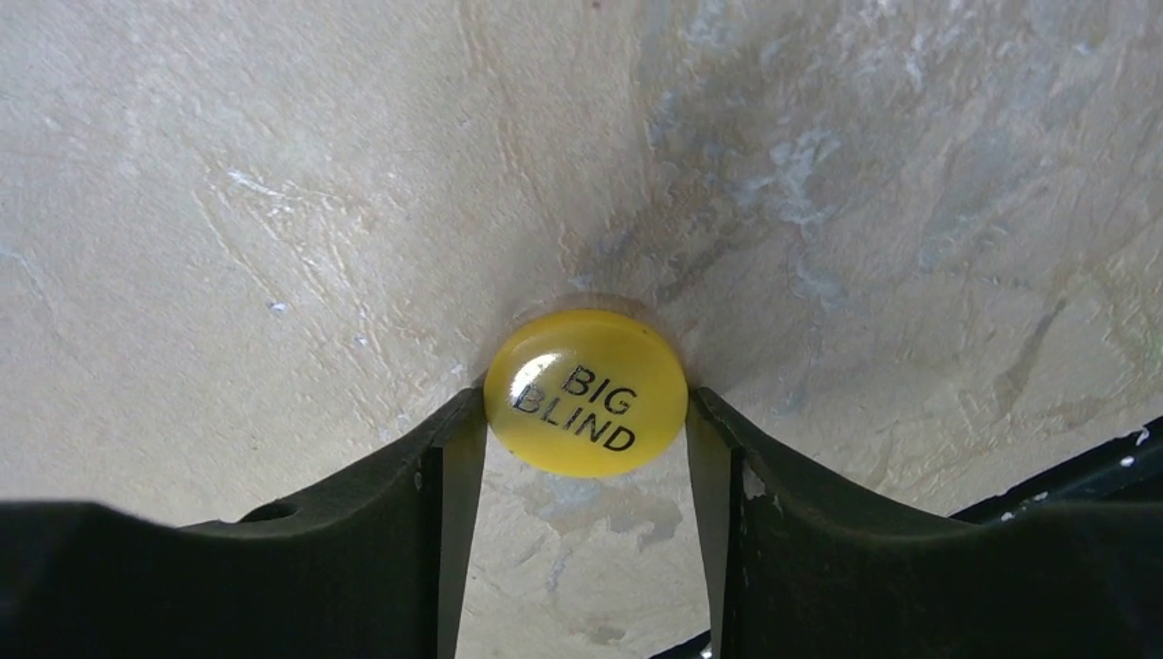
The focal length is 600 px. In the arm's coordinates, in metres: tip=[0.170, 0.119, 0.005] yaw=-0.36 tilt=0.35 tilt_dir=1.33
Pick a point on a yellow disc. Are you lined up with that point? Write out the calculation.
Yellow disc: at (583, 380)
Going straight down, the gripper lands at: (586, 399)
Error right in the picture ~ 0.000 m
Error up in the picture ~ 0.012 m
Picture right, in the arm's axes = (cos(yaw), sin(yaw)) = (cos(-0.36), sin(-0.36)) = (0.936, -0.352)
Picture up, in the arm's axes = (-sin(yaw), cos(yaw)) = (0.352, 0.936)
Move = error right * picture right + error up * picture up = 0.000 * (0.936, -0.352) + 0.012 * (0.352, 0.936) = (0.004, 0.011) m
Target = tip + move = (0.170, 0.119) + (0.004, 0.011) = (0.174, 0.130) m
Distance to move = sqrt(0.004**2 + 0.011**2) = 0.012 m
Lined up (within 0.02 m)? 0.012 < 0.02, so yes
